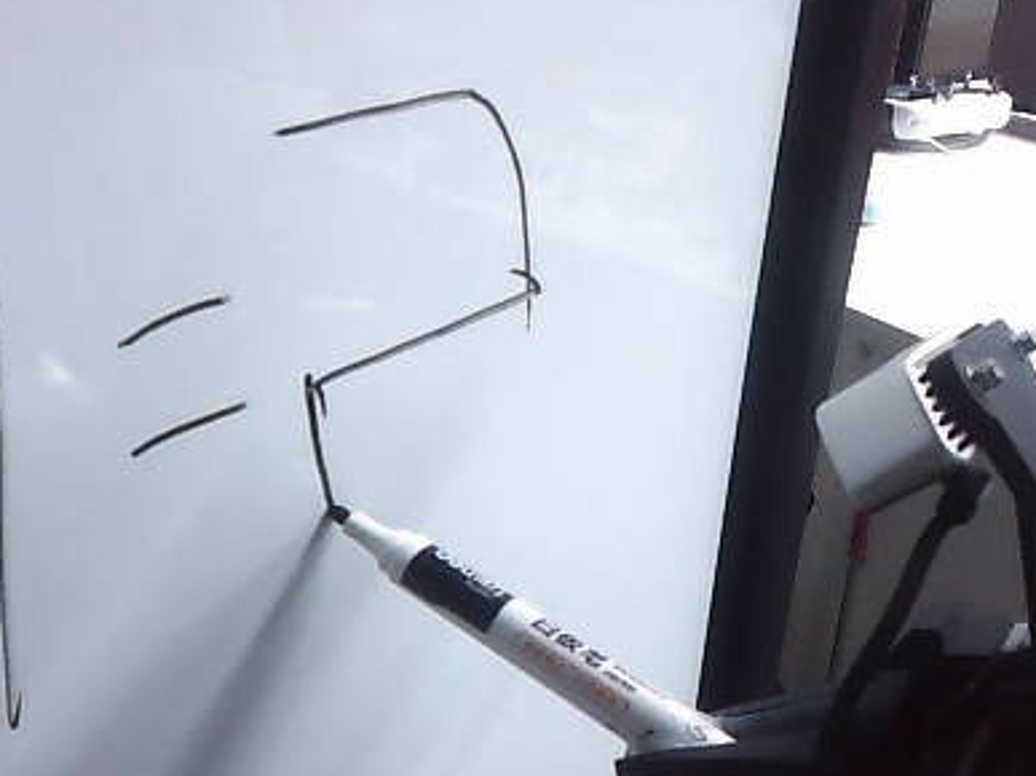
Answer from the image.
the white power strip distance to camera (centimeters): 140.1
